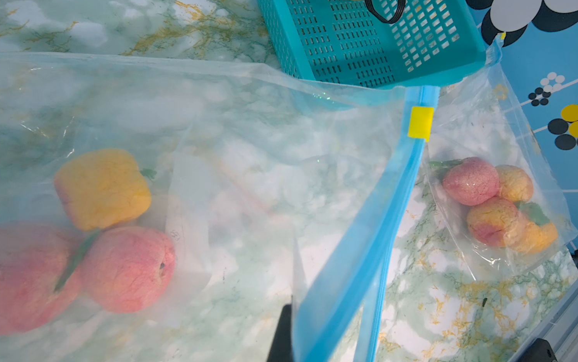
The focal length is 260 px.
<question>Distance of the spot at (x=478, y=116) relative to the spot at (x=338, y=215)?
A) 124 mm
B) 203 mm
C) 333 mm</question>
<answer>C</answer>
<question>Distance of the spot at (x=90, y=75) relative to the spot at (x=112, y=115)?
A) 46 mm
B) 27 mm</question>
<answer>A</answer>
<question>Distance of the spot at (x=150, y=151) relative to the spot at (x=311, y=186)?
A) 88 mm
B) 187 mm</question>
<answer>B</answer>
<question>As seen in the photo, which lies farther from the camera: the spot at (x=112, y=115) or the spot at (x=338, y=215)?
A) the spot at (x=338, y=215)
B) the spot at (x=112, y=115)</question>
<answer>A</answer>
<question>Give me the range from the camera to the spot at (x=90, y=75).
A) 268 mm
B) 474 mm
C) 1479 mm
D) 837 mm</question>
<answer>A</answer>
